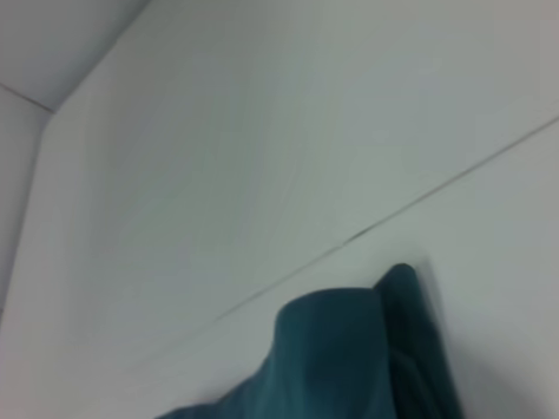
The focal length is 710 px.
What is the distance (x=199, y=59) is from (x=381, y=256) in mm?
457

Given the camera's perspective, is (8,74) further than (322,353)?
Yes

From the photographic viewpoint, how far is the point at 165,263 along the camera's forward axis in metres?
0.704

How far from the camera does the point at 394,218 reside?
1.532 feet

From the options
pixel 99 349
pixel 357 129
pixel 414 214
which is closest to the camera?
pixel 414 214

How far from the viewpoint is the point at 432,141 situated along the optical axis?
0.468 m

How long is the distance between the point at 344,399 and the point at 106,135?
0.724 meters

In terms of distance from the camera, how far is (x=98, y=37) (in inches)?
44.08

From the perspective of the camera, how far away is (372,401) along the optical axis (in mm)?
357

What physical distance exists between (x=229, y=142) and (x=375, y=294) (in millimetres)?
333

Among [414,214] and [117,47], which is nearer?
[414,214]

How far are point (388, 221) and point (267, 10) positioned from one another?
0.357m

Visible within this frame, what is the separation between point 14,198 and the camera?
3.812 ft

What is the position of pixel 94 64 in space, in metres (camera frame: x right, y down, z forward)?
(-0.299, -0.235, 1.167)

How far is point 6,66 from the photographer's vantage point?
116.2 centimetres

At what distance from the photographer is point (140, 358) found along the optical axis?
2.196 feet

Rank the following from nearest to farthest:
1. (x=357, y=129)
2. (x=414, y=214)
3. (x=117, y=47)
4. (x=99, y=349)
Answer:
(x=414, y=214), (x=357, y=129), (x=99, y=349), (x=117, y=47)

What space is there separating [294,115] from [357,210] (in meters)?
0.152

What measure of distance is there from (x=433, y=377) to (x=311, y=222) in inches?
7.23

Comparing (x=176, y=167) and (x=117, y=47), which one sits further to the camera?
(x=117, y=47)

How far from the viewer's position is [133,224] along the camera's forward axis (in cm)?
80.4

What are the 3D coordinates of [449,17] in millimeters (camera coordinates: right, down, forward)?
(118, -134, 505)

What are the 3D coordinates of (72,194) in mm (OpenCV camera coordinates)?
(-294, -22, 1018)
